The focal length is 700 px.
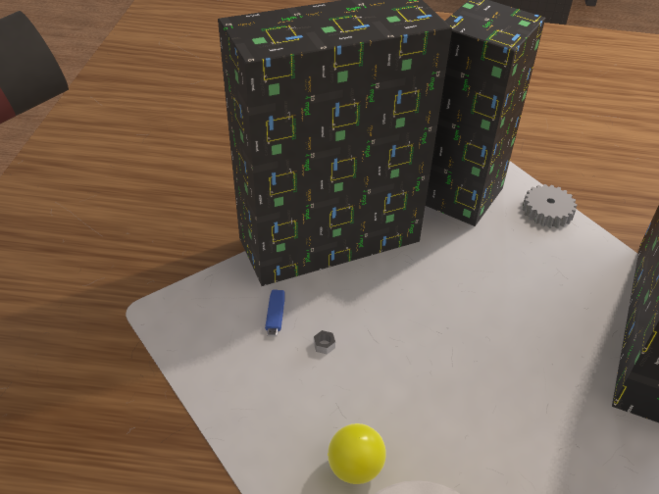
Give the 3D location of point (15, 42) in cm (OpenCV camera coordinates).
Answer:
(-20.7, -13.5, 47.4)

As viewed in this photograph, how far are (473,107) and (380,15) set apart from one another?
12.7 centimetres

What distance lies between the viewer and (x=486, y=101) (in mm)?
579

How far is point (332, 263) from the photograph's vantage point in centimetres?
62.7

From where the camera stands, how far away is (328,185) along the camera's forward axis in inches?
22.06

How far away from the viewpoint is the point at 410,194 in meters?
0.605

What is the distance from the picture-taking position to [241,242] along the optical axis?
64.7cm

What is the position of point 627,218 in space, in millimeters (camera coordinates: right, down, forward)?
(299, -29, 687)

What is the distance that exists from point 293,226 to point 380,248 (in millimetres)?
99

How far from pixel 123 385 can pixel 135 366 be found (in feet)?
0.062

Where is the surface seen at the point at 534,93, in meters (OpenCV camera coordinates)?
(0.252, -0.188, 0.846)

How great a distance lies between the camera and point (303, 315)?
1.935ft

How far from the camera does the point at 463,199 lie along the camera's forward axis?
65.8 centimetres

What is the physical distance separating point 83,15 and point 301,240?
7.198ft

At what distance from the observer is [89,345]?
0.566 meters

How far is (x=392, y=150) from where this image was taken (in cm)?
56.1
